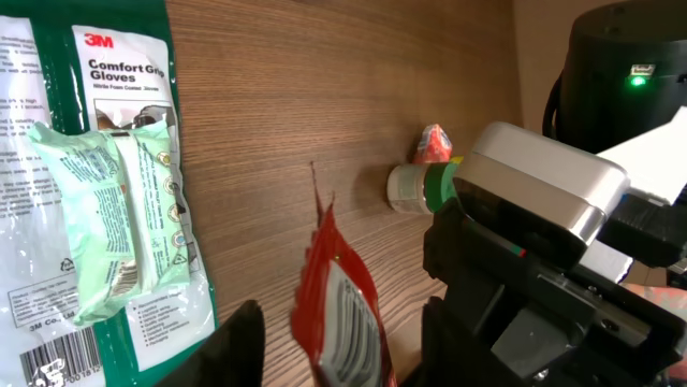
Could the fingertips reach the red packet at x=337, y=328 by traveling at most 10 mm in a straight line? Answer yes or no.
no

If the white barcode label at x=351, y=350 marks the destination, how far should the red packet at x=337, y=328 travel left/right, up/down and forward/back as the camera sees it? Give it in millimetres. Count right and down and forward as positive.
3, 5, 2

